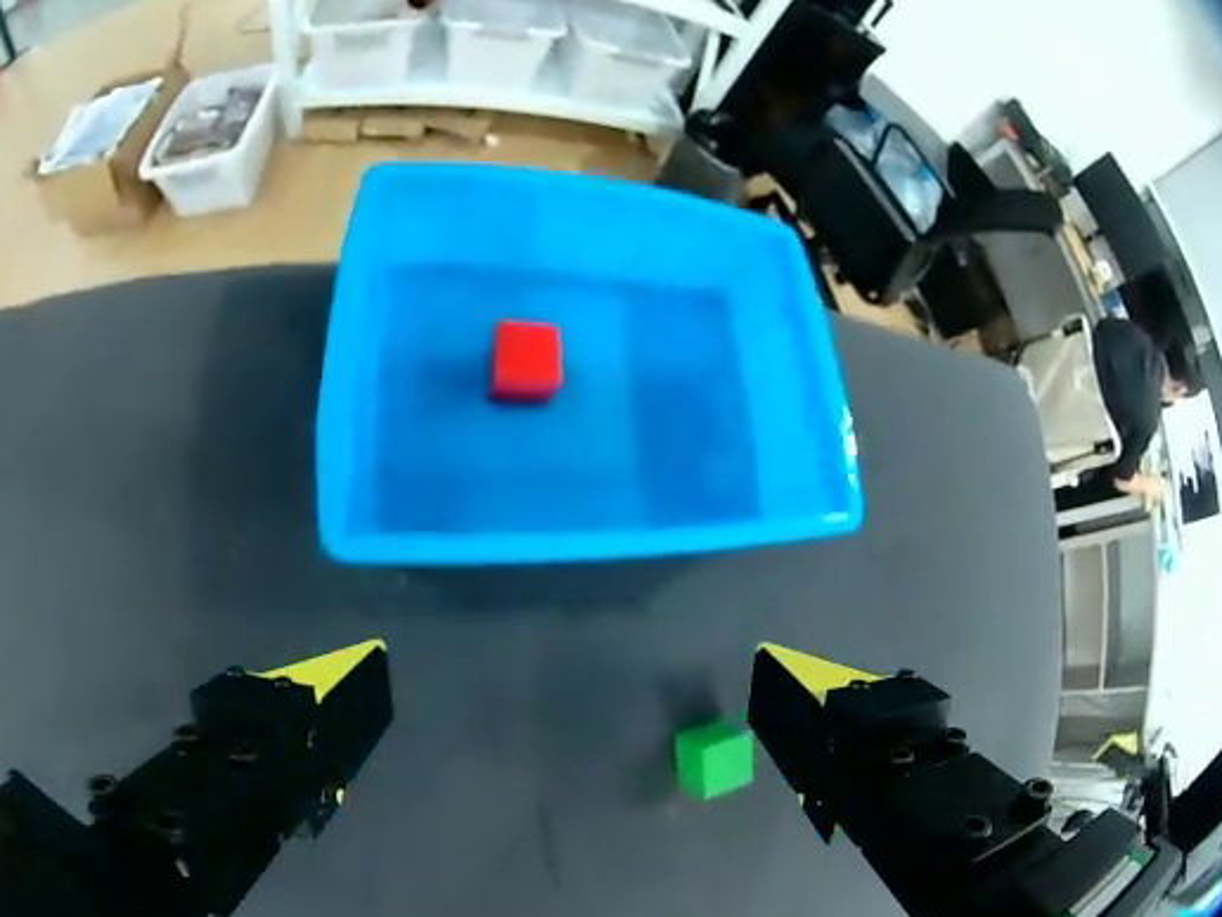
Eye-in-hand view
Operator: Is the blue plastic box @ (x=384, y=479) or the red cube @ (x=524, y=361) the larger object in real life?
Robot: the blue plastic box
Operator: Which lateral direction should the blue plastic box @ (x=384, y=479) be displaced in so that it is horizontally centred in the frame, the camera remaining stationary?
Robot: right
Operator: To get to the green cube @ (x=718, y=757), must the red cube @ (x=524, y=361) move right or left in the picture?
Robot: right
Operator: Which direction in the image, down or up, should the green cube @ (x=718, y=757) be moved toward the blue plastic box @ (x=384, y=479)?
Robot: up
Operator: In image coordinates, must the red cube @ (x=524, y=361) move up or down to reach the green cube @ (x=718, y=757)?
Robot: down
